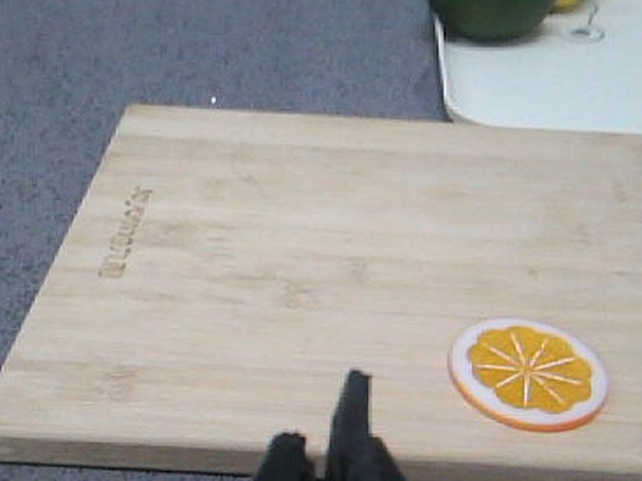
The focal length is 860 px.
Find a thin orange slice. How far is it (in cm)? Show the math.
Location: (528, 374)
Edge pixels: (451, 349), (605, 400)
Size in pixels = √((605 − 451)² + (400 − 349)²) = 162 px
Physical size ≈ 5.8 cm
Distance = focal length × physical size ÷ size in pixels = 860 × 5.8 ÷ 162 = 30.8 cm
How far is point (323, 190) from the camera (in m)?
0.417
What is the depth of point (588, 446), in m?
0.297
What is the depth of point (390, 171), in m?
0.435
